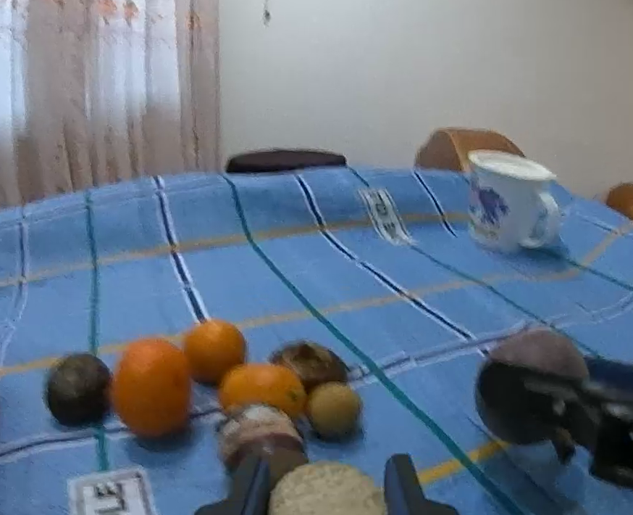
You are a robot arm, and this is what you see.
which nearer the point at x=371, y=223 vs the point at x=187, y=265	The point at x=187, y=265.
which nearer the point at x=197, y=65 vs the point at x=160, y=38	The point at x=160, y=38.
range the point at x=363, y=138 to the point at x=187, y=265	2.31 metres.
the point at x=222, y=76 distance from lens	2.47 metres.
